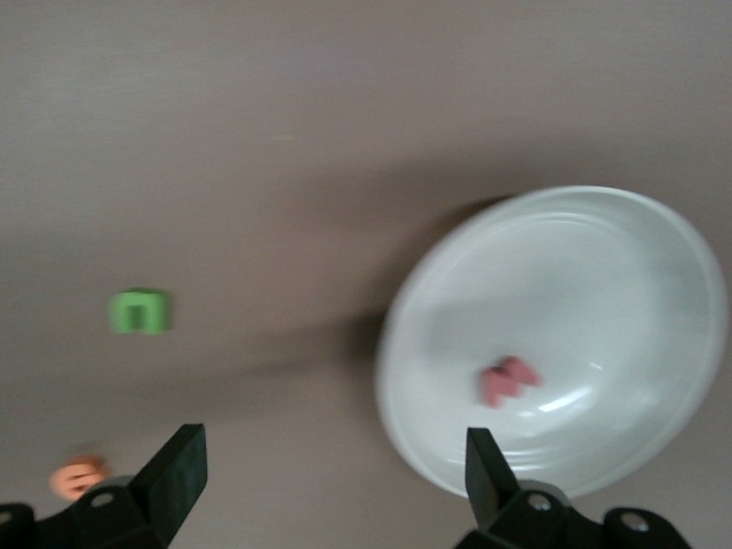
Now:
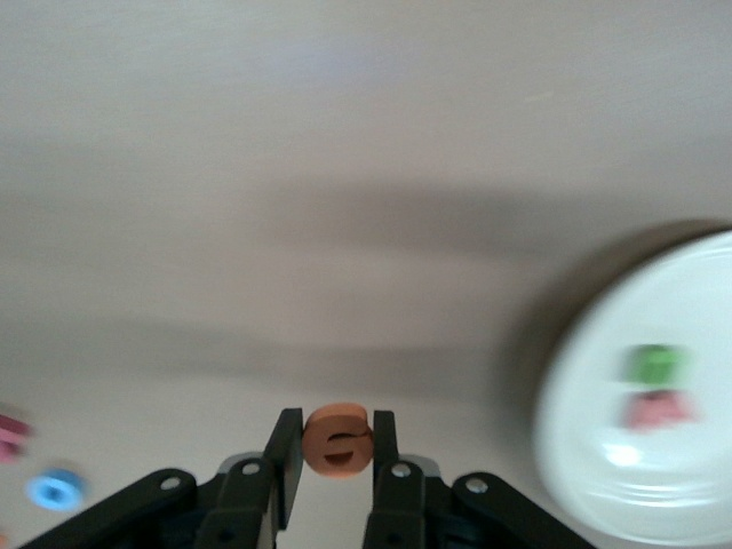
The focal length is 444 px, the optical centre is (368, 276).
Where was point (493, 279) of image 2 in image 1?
[303, 305]
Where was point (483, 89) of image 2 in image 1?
[227, 148]
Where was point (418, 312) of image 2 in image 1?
[247, 351]
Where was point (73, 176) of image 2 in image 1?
out of view
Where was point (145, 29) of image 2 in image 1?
out of view
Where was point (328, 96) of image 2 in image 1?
[95, 189]
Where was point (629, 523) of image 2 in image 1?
hidden
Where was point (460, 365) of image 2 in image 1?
[305, 387]
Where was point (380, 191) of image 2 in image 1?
[171, 257]
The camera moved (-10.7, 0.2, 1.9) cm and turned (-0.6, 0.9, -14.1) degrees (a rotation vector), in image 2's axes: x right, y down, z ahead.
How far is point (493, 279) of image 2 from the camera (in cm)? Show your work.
Match in image 1: (303, 305)
Lens distortion: small
Corrected for the turn = (303, 305) rotated by (0.6, -0.9, 14.1) degrees = (291, 283)
Parallax in x = 291 − 493 = -202 px
Pixels from centre = 291 − 368 = -77 px
Depth = (focal length × move right − pixels from centre × move ahead) ÷ parallax = (444 × (-10.7) − (-77) × 1.9) ÷ (-202) = (-4750.8 − (-146.3)) ÷ (-202) = -4604.5 ÷ (-202) = 22.8 cm
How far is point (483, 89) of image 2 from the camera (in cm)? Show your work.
Match in image 1: (227, 148)
Lens distortion: small
Corrected for the turn = (227, 148) rotated by (0.6, -0.9, 14.1) degrees = (255, 111)
Parallax in x = 255 − 483 = -228 px
Pixels from centre = 255 − 368 = -113 px
Depth = (focal length × move right − pixels from centre × move ahead) ÷ parallax = (444 × (-10.7) − (-113) × 1.9) ÷ (-228) = (-4750.8 − (-214.7)) ÷ (-228) = -4536.1 ÷ (-228) = 19.9 cm
